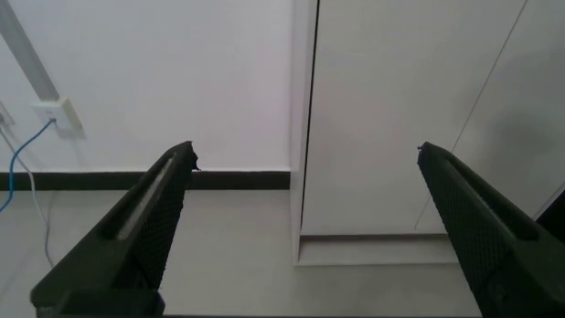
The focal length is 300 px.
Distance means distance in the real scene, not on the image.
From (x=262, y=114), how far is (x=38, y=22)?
0.474 m

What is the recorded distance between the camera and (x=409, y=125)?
0.436m

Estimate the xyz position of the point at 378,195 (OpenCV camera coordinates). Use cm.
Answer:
(16.9, 6.4, 53.0)

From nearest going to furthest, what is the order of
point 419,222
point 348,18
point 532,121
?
point 348,18 → point 532,121 → point 419,222

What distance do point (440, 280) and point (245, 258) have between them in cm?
45.3

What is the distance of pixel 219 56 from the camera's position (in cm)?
62.8

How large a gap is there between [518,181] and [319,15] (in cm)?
46.0

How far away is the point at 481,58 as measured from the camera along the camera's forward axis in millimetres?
378

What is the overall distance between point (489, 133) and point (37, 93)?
876mm

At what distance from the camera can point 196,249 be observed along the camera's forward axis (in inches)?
28.16

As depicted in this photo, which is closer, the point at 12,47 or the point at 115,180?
the point at 12,47

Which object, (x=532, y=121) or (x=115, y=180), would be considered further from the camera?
(x=115, y=180)

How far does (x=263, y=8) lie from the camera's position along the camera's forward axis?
577 millimetres

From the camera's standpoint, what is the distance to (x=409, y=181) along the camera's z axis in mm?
509

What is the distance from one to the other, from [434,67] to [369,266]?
491 millimetres

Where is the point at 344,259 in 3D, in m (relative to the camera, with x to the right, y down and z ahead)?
(0.142, 0.232, 0.689)

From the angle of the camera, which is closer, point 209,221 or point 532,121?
point 532,121

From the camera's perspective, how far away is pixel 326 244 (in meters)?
0.703

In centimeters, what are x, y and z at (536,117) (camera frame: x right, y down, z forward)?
(37.4, -6.1, 43.6)

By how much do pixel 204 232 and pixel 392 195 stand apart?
18.33 inches

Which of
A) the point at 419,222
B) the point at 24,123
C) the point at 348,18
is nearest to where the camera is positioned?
the point at 348,18

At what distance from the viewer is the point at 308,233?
1.964 ft

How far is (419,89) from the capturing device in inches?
15.75
